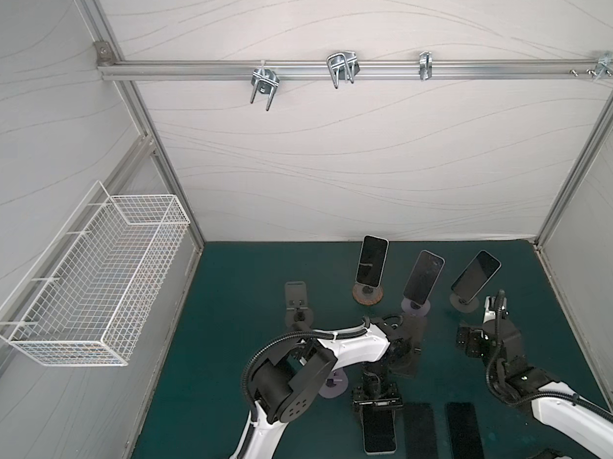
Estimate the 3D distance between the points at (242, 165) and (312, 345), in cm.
69.5
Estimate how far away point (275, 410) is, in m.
0.519
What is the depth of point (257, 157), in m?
1.026
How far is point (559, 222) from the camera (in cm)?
118.9
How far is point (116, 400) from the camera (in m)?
0.833
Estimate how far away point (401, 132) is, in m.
0.964
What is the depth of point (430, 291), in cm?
99.5
